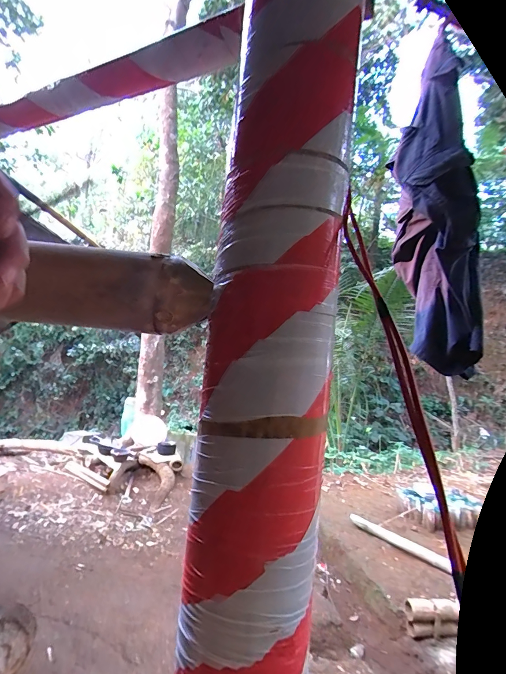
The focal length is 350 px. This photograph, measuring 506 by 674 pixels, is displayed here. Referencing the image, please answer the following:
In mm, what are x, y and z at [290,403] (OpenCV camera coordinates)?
(29, 52, 269)

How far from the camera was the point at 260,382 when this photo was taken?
0.886 feet

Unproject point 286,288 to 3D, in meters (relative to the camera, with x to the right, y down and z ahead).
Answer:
(0.027, -0.039, 0.276)

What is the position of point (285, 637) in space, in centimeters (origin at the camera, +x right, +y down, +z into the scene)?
(2.5, 22.6, 26.0)

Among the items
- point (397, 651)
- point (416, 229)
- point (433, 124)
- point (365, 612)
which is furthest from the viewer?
point (365, 612)

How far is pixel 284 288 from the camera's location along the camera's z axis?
10.88 inches

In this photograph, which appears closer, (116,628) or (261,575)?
(261,575)

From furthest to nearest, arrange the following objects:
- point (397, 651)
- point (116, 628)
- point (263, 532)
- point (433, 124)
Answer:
point (397, 651) → point (116, 628) → point (433, 124) → point (263, 532)

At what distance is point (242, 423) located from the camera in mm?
272

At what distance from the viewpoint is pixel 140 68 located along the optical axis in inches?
20.69

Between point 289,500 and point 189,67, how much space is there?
0.56 meters

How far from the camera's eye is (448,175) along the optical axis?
80.5 centimetres

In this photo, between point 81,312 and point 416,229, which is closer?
point 81,312

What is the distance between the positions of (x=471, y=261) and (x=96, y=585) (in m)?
2.51

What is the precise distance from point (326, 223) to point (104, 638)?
83.11 inches

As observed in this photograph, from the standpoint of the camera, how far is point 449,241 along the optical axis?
839 mm

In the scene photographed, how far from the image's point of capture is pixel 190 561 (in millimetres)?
286

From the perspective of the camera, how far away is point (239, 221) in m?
0.30

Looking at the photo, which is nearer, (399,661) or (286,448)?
(286,448)

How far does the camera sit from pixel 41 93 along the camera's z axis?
60.0 centimetres

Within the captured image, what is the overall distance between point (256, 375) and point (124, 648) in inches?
77.08

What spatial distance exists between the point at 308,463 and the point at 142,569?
2380mm

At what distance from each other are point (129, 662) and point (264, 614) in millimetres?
1781
